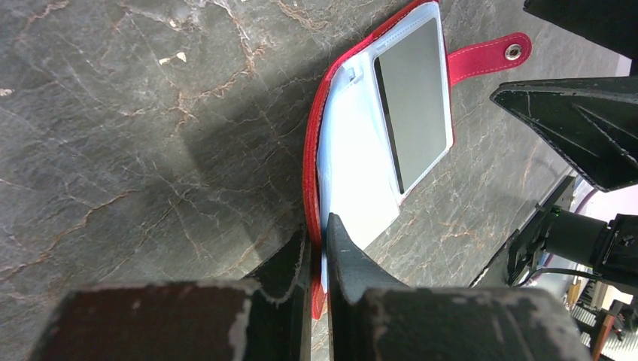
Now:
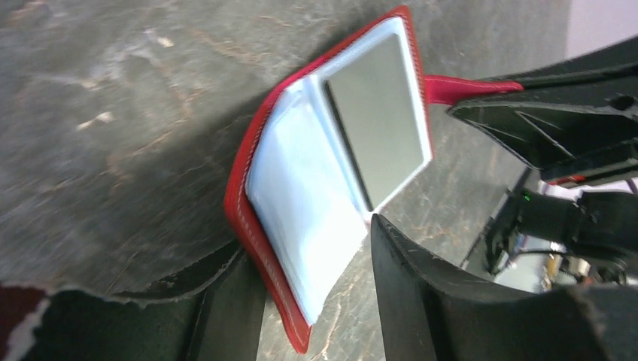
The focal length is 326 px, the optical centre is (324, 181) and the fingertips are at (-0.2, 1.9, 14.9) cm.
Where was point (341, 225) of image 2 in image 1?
[377, 199]
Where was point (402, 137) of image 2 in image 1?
[431, 118]
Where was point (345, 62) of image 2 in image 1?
[393, 41]
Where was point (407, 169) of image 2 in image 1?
[434, 153]
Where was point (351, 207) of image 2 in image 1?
[386, 186]
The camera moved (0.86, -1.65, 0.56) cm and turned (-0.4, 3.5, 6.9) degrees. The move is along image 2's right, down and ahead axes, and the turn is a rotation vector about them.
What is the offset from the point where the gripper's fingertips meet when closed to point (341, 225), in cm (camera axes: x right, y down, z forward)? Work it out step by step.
Same point in image 1: (377, 199)
Lens distortion: small
Without the rotation = (377, 199) rotated by (0.4, -3.5, -6.9) degrees = (358, 191)
Parallax in y = 191 − 225 = -34 px
Pixels from centre = 191 − 181 = 10 px
Depth = (focal length × move down − pixels from centre × move ahead) ÷ parallax = (326 × (-1.65) − 10 × 0.56) ÷ (-34) = (-537.9 − 5.6) ÷ (-34) = -543.5 ÷ (-34) = 16.0 cm
Right of the camera = (x − centre x) × depth ÷ focal length = (341 − 324) × 16.0 ÷ 326 = 0.8 cm
Down from the camera = (y − centre y) × depth ÷ focal length = (225 − 181) × 16.0 ÷ 326 = 2.2 cm
Offset = (right, down, depth) − fingertips = (0.8, 2.2, 16.0) − (-0.2, 1.9, 14.9) = (1.0, 0.3, 1.1) cm
Between the fingers? maybe
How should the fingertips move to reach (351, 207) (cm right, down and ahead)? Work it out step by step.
Same point in image 1: (386, 186)
Lens distortion: small
Without the rotation = (386, 186) rotated by (0.4, -3.5, -6.9) degrees = (366, 177)
Parallax in y = 177 − 207 = -30 px
Pixels from centre = 177 − 181 = -4 px
Depth = (focal length × move down − pixels from centre × move ahead) ÷ parallax = (326 × (-1.65) − (-4) × 0.56) ÷ (-30) = (-537.9 − (-2.24)) ÷ (-30) = -535.66 ÷ (-30) = 17.9 cm
Right of the camera = (x − centre x) × depth ÷ focal length = (351 − 324) × 17.9 ÷ 326 = 1.5 cm
Down from the camera = (y − centre y) × depth ÷ focal length = (207 − 181) × 17.9 ÷ 326 = 1.4 cm
Offset = (right, down, depth) − fingertips = (1.5, 1.4, 17.9) − (-0.2, 1.9, 14.9) = (1.7, -0.5, 3.0) cm
Between the fingers? no
